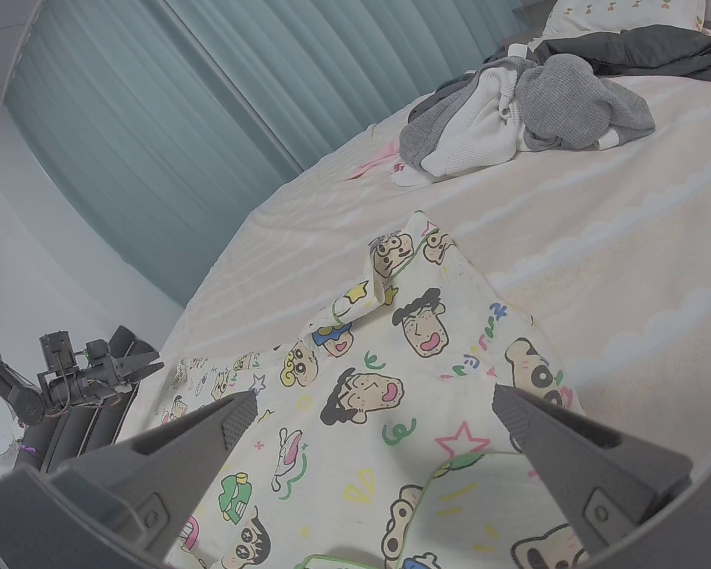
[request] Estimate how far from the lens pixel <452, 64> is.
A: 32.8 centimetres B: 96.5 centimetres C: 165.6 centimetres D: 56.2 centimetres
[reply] B
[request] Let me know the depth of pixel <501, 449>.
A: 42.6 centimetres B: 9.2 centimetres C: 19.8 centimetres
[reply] B
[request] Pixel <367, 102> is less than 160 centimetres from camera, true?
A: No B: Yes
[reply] B
